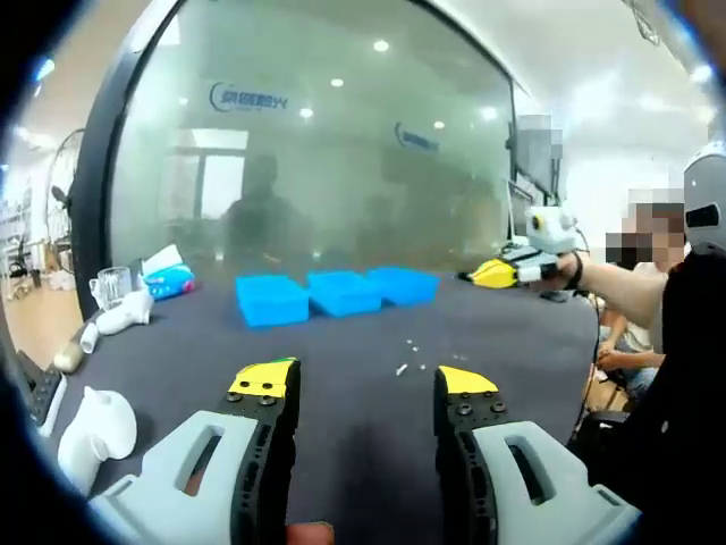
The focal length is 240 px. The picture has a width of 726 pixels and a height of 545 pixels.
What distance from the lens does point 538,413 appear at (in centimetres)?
17.5

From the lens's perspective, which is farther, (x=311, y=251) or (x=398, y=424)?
(x=311, y=251)

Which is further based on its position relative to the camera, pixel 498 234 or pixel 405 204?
pixel 498 234

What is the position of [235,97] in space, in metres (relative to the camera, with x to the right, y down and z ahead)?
(-0.379, -0.470, 0.474)

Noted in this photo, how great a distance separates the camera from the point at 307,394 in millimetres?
223

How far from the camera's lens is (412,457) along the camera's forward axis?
148mm

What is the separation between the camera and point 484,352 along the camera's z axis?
0.326 meters

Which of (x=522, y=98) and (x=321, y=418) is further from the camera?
(x=522, y=98)

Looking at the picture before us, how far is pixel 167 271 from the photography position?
40.3cm

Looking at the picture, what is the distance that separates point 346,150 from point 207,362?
68.5 centimetres

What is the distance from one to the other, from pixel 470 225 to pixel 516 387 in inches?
39.32

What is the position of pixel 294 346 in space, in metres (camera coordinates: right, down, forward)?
(-0.110, 0.120, 0.323)

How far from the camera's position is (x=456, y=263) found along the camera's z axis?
1.101 metres

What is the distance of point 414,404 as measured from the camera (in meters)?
0.217

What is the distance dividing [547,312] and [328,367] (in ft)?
1.809

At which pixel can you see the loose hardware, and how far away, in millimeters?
(402, 368), 288 millimeters

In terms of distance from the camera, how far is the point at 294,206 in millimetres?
649

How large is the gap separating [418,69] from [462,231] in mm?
786
